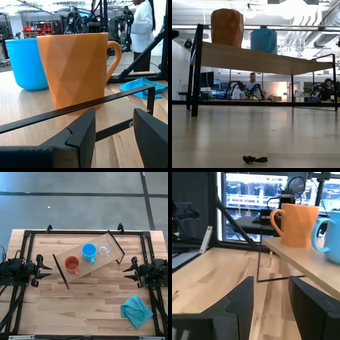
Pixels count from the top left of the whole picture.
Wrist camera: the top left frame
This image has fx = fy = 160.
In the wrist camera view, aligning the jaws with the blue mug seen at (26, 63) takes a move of one hundred forty-seven millimetres to the left and three millimetres up.
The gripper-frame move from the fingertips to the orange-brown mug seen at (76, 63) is forty millimetres to the left, twenty-three millimetres up and seventy-six millimetres forward.
